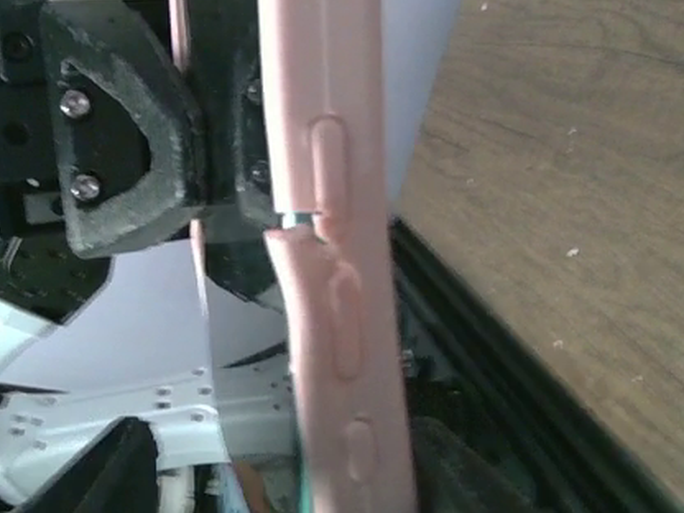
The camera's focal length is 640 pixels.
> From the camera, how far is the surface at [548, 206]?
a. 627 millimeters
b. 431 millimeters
b
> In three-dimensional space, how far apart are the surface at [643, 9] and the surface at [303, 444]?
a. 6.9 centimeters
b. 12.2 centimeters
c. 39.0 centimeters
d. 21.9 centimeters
c
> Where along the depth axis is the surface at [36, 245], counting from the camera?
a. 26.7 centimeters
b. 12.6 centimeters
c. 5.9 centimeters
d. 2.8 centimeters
a
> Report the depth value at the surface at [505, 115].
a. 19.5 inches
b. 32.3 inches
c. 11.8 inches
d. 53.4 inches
a
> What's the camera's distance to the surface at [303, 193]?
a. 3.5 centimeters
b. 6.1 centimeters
b
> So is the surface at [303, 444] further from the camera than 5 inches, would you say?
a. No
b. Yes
a
